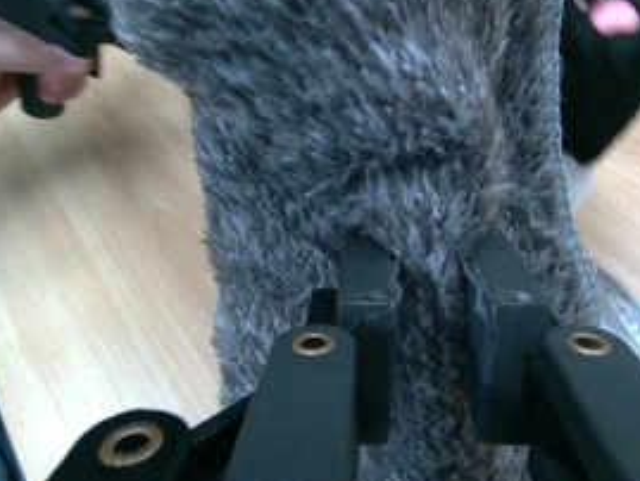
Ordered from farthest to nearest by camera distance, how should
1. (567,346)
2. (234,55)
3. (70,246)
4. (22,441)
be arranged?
(70,246) → (22,441) → (234,55) → (567,346)

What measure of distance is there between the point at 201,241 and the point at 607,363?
0.266 metres

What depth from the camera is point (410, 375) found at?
0.302ft

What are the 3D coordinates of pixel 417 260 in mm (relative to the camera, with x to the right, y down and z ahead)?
(17, 3, 89)

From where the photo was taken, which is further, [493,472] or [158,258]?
[158,258]

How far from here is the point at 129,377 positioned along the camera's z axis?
0.922ft

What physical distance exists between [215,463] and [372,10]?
0.226 ft

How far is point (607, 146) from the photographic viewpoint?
0.183 meters

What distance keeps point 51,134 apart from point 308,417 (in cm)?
39.6

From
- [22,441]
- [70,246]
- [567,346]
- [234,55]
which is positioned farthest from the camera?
[70,246]

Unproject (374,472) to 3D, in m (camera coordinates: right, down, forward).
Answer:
(0.011, 0.047, 0.104)

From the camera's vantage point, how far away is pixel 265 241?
11.0cm

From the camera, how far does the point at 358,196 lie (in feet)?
0.309

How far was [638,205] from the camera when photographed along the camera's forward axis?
23.9cm

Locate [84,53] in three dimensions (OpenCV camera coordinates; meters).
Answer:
(-0.101, -0.081, 0.233)

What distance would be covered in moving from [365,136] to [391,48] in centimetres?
1.5

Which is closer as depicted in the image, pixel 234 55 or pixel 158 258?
pixel 234 55

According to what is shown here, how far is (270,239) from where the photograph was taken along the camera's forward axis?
0.358 feet

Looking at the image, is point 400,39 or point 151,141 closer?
point 400,39

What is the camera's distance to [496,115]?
89 millimetres

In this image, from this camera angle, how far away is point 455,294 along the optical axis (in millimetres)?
88

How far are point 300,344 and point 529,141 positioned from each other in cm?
6.6

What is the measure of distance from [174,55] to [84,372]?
0.805 feet
